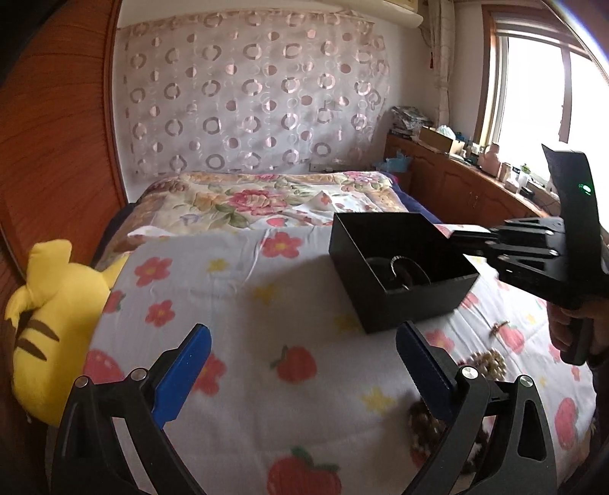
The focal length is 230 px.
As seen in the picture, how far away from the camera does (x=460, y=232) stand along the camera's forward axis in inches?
7.54

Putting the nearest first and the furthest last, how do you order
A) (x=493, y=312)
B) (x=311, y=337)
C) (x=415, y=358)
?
1. (x=415, y=358)
2. (x=311, y=337)
3. (x=493, y=312)

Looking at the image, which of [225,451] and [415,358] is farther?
[225,451]

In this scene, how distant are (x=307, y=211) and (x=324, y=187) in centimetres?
30.8

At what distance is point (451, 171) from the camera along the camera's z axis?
4.404 feet

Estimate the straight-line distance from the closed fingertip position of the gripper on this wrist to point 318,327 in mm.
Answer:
84

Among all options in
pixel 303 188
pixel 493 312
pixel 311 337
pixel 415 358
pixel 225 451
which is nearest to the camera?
pixel 415 358

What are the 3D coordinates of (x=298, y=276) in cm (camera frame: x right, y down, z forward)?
(-0.6, 2.0, 26.0)

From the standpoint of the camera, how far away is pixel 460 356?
0.590 ft

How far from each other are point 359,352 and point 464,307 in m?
0.15

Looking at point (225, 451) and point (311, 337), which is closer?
point (225, 451)

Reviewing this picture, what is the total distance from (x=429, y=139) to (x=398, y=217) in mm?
1759

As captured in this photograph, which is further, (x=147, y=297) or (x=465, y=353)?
(x=147, y=297)

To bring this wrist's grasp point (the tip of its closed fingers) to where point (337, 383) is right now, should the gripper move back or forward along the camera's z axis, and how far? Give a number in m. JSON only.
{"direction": "forward", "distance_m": 0.035}

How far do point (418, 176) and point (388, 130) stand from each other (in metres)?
0.62

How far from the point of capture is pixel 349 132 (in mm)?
1854

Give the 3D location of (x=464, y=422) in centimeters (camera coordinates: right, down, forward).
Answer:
(4.3, 4.3, 4.0)

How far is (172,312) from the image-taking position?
204 millimetres

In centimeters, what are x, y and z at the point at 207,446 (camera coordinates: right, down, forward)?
(-6.8, 13.1, 11.4)

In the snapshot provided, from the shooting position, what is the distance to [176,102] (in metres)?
1.34

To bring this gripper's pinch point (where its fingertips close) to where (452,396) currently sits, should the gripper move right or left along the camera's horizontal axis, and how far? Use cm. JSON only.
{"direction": "right", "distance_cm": 4.8}

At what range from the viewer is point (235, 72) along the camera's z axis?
1336 mm

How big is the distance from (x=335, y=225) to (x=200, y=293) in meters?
0.17

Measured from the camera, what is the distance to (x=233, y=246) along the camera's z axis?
0.29 m

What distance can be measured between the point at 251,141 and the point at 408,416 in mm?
2018

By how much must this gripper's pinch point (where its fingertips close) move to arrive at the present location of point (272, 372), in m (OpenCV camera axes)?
(-0.025, 0.055, 0.039)

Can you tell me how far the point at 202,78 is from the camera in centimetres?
128.5
